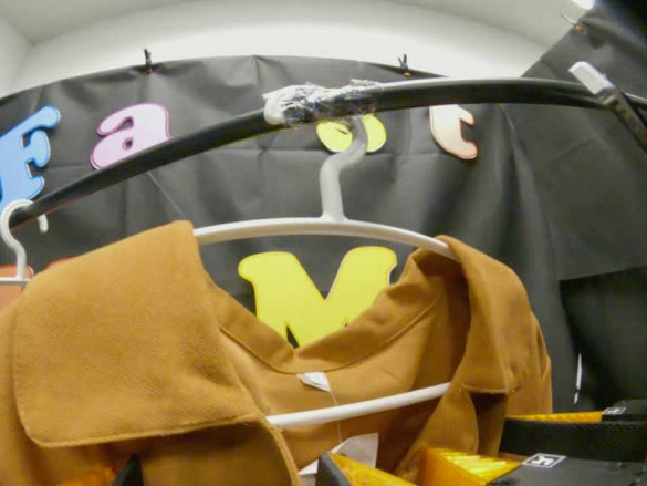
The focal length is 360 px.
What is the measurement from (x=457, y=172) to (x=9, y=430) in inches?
39.38

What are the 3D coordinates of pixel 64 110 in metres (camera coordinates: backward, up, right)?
(-0.730, 0.470, -0.664)

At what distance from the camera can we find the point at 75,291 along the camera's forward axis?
0.091m

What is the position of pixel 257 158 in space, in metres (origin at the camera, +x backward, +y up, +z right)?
(-0.803, 0.227, -0.145)

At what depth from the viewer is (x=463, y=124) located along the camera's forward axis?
963mm

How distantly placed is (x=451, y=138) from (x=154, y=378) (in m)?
1.014

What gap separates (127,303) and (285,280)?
608 mm

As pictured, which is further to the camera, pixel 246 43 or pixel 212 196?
pixel 246 43

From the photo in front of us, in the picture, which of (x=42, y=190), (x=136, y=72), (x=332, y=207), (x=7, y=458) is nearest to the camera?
(x=7, y=458)

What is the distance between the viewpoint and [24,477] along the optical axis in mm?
61

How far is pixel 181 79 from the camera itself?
84.7 centimetres

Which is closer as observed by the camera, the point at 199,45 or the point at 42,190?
the point at 42,190

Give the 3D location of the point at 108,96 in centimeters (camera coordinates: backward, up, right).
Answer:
(-78.1, 50.0, -54.6)

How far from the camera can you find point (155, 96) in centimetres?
81.2

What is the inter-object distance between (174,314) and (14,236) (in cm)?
83.5

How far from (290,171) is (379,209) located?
22.8cm

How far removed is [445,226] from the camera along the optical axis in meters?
0.858

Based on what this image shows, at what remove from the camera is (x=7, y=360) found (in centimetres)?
7.7

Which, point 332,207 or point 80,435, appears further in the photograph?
point 332,207

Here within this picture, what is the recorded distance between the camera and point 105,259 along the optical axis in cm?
10.4

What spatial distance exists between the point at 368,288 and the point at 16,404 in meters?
0.686

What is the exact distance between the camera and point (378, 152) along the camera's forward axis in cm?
86.4

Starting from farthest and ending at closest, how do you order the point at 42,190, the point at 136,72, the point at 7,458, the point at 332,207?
the point at 136,72
the point at 42,190
the point at 332,207
the point at 7,458
